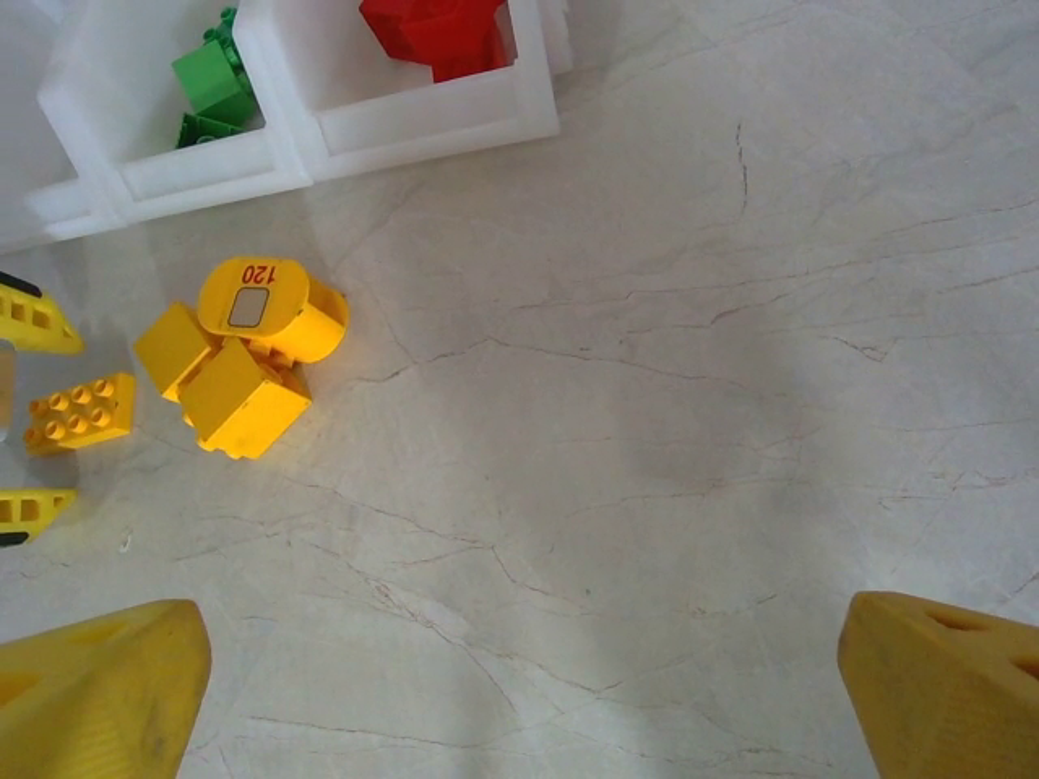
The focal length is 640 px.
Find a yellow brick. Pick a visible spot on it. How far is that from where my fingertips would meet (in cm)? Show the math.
Where the fingertips would meet: pixel (522, 632), depth ≈ 9.3 cm
Yellow brick: pixel (88, 414), depth ≈ 32.9 cm
Ahead = object depth - fingertip depth = 32.9 - 9.3 = 23.6 cm
Right of the fingertips ≈ -22.2 cm
Down from the fingertips ≈ -2.3 cm
Straight-line distance = sqrt(ahead^2 + right^2 + down^2) = sqrt(23.6^2 + (-22.2)^2 + (-2.3)^2) = 32.5 cm
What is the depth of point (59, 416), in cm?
33.5
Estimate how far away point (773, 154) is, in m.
0.252
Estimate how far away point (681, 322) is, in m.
0.244
